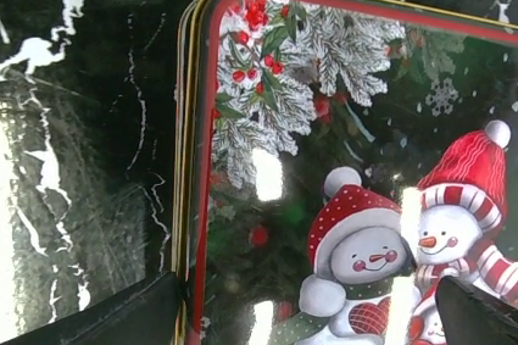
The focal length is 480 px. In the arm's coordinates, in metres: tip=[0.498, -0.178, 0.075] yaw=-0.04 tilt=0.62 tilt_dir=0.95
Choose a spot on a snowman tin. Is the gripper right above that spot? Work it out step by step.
Snowman tin: at (376, 149)
Where the gripper would land: (307, 289)
Error right in the image ≈ 0.021 m
Error up in the image ≈ 0.043 m
Image right, in the arm's axes = (cos(yaw), sin(yaw)) = (cos(-0.04), sin(-0.04)) = (0.999, -0.040)
Image up, in the arm's axes = (-sin(yaw), cos(yaw)) = (0.040, 0.999)
Move = error right · image right + error up · image up = 0.021 · (0.999, -0.040) + 0.043 · (0.040, 0.999) = (0.023, 0.042) m
Goal = tip + move = (0.498, -0.178) + (0.023, 0.042) = (0.521, -0.136) m
Distance to move = √(0.023² + 0.042²) = 0.048 m
Lined up (within 0.02 m)? 0.048 ≥ 0.02, so no
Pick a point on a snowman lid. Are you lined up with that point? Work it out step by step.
Snowman lid: at (354, 210)
Where the gripper would land: (307, 289)
Error right in the image ≈ 0.015 m
Error up in the image ≈ 0.025 m
Image right, in the arm's axes = (cos(yaw), sin(yaw)) = (cos(-0.04), sin(-0.04)) = (0.999, -0.040)
Image up, in the arm's axes = (-sin(yaw), cos(yaw)) = (0.040, 0.999)
Move = error right · image right + error up · image up = 0.015 · (0.999, -0.040) + 0.025 · (0.040, 0.999) = (0.016, 0.024) m
Goal = tip + move = (0.498, -0.178) + (0.016, 0.024) = (0.514, -0.154) m
Distance to move = √(0.016² + 0.024²) = 0.029 m
Lined up (within 0.02 m)? 0.029 ≥ 0.02, so no
